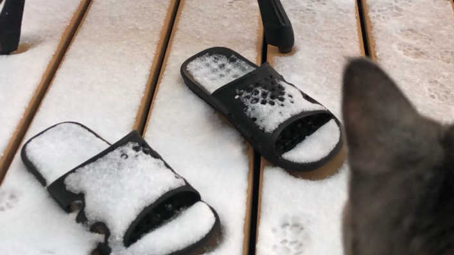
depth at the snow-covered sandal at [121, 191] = 119.2 centimeters
